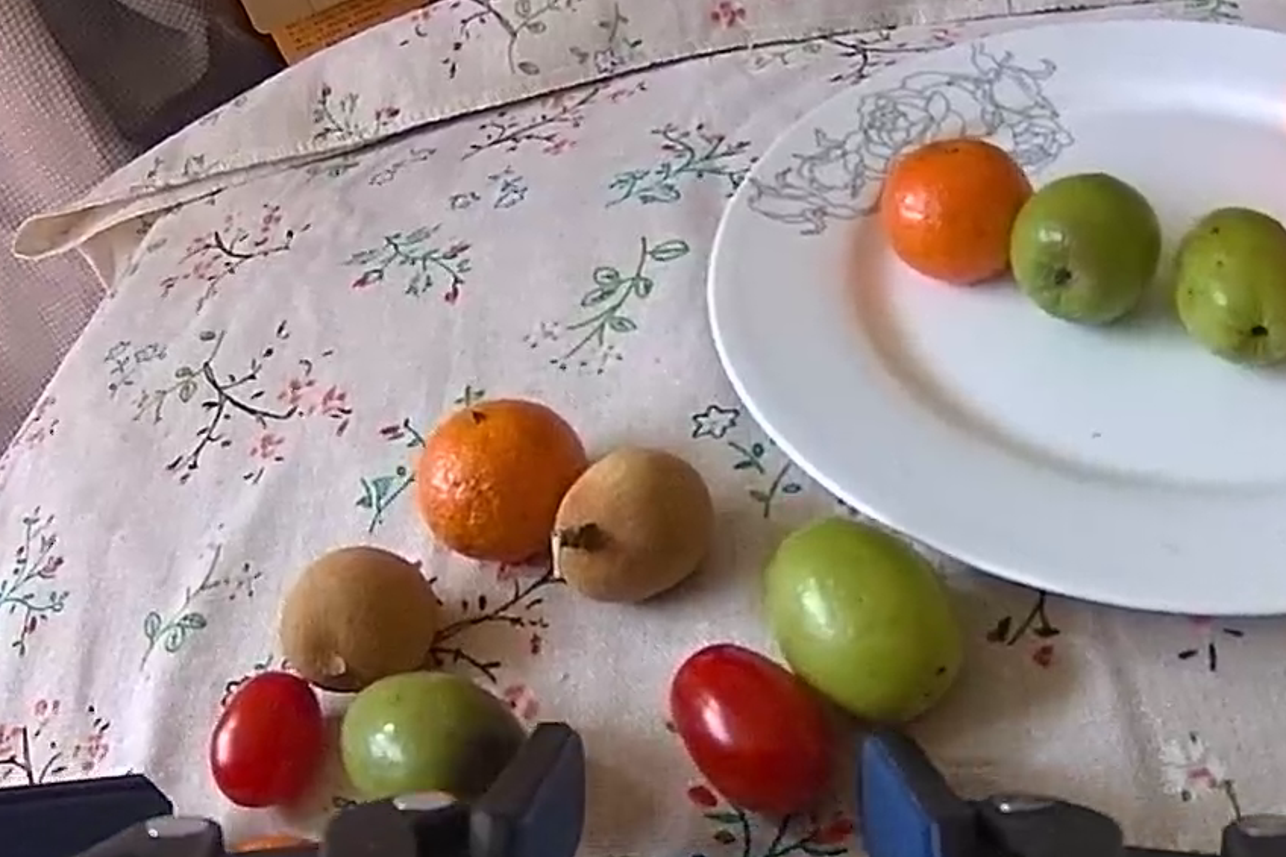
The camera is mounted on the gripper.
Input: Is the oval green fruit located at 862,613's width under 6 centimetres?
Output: Yep.
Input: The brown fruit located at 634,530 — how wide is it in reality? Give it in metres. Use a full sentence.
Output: To grasp the brown fruit located at 634,530, the gripper must open about 0.028 metres.
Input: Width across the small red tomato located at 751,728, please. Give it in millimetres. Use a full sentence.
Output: For the small red tomato located at 751,728, the width is 20 millimetres.
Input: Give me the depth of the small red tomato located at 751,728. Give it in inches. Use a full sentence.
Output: In this image, the depth of the small red tomato located at 751,728 is roughly 6.4 inches.
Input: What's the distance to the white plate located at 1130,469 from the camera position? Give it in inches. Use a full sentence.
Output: Looking through the camera, the white plate located at 1130,469 is about 7.6 inches away.
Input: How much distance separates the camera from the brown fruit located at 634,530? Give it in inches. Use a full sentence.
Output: Seen from the camera, the brown fruit located at 634,530 lies at a depth of 7.7 inches.
